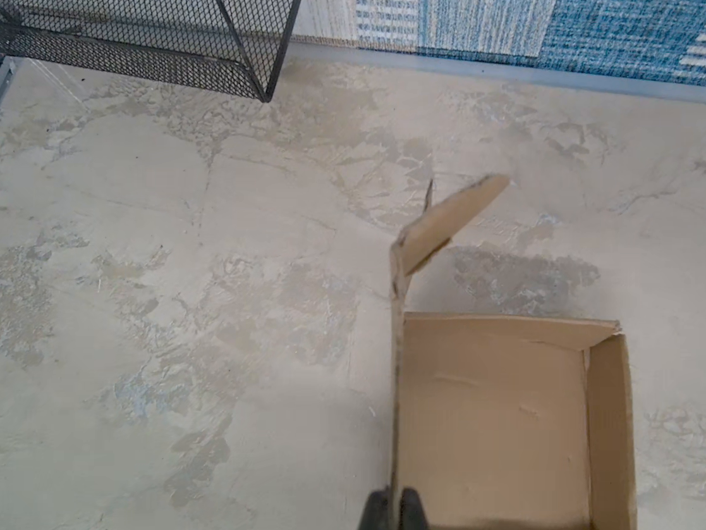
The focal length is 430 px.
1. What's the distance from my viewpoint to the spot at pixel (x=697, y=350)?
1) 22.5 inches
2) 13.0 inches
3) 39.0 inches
2) 13.0 inches
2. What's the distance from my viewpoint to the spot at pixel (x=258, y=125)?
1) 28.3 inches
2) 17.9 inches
2) 17.9 inches
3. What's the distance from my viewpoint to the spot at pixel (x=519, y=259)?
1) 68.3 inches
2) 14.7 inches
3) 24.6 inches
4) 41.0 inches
2) 14.7 inches
